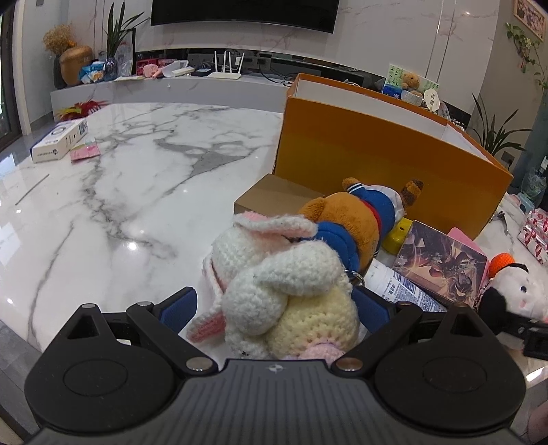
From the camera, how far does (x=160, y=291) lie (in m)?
0.192

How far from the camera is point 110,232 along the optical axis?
0.229 meters

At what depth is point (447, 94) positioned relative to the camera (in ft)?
3.942

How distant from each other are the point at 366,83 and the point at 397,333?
1.728m

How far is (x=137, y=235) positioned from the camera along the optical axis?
0.232 metres

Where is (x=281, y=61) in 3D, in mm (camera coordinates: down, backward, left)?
(-1073, -1376, -40)

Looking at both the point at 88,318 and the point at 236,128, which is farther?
the point at 236,128

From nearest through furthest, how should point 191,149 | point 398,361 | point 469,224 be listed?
point 398,361, point 469,224, point 191,149

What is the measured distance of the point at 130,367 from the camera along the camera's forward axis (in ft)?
0.170

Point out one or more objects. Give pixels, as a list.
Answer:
- white box (58,140)

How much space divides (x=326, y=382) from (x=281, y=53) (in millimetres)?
1728

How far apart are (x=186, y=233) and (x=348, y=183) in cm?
16.1

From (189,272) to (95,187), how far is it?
20.3cm

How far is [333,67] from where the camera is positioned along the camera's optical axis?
4.464 ft

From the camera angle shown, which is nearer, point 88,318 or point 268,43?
point 88,318

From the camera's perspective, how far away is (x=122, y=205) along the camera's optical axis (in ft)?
0.857

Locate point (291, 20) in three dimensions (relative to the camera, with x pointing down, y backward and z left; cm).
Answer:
(-120.7, -111.0, -9.6)

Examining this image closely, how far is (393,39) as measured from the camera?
3.595 ft
